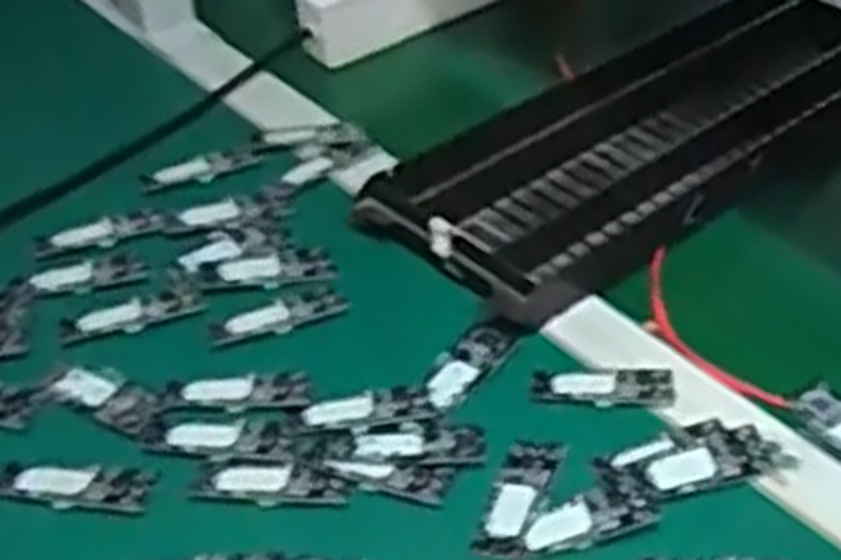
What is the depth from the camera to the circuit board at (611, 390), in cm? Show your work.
Opposite edges: (530, 387), (674, 387)
Physical span parallel to the image plane ~ 7.4 cm
Apparent span = 674 - 530 = 144 px
Focal length ~ 1260 px
Distance = focal length * physical span / apparent span = 1260 * 7.4 / 144 = 64.8 cm
